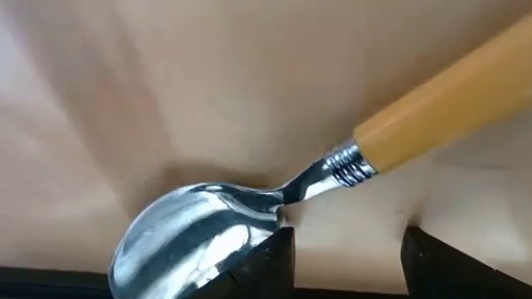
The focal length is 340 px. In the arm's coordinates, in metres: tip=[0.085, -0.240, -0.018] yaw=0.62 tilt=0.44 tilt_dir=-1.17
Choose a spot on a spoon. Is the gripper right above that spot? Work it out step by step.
Spoon: at (294, 186)
Spot straight below the gripper: (350, 221)
Gap right in the image ≈ -0.018 m
Gap up in the image ≈ 0.018 m
Image right, in the arm's axes = (cos(yaw), sin(yaw)) = (cos(0.62), sin(0.62)) = (0.814, 0.581)
Image up, in the arm's axes = (-sin(yaw), cos(yaw)) = (-0.581, 0.814)
Move = gap right × image right + gap up × image up = -0.018 × (0.814, 0.581) + 0.018 × (-0.581, 0.814) = (-0.025, 0.004) m
Goal = tip + move = (0.085, -0.240) + (-0.025, 0.004) = (0.060, -0.236) m
Length of the move = √((-0.025)² + 0.004²) = 0.025 m
Lined up (within 0.02 m)? 0.025 ≥ 0.02, so no
